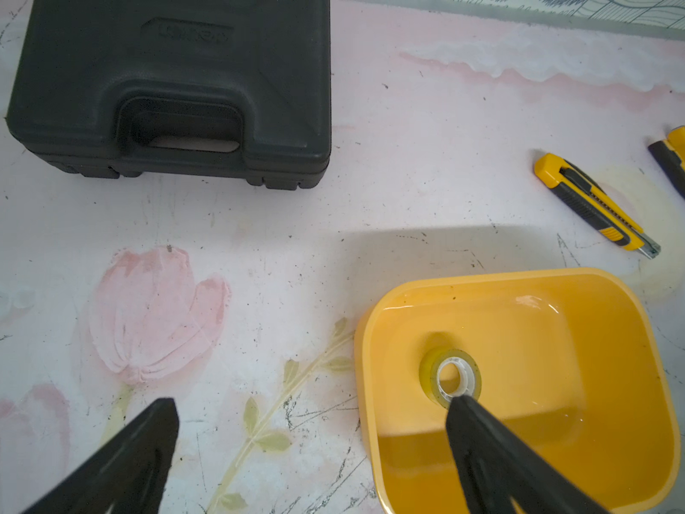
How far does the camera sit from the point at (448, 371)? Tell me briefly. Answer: Measured from the camera, the point at (448, 371) is 0.276 m away.
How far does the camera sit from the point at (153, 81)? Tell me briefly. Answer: Measured from the camera, the point at (153, 81) is 0.199 m away.
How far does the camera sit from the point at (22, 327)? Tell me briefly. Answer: Measured from the camera, the point at (22, 327) is 0.204 m away.
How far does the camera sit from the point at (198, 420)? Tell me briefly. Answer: Measured from the camera, the point at (198, 420) is 0.225 m away.
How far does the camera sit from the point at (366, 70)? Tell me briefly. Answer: Measured from the camera, the point at (366, 70) is 0.323 m away.
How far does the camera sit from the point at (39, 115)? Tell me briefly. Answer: Measured from the camera, the point at (39, 115) is 0.176 m away.
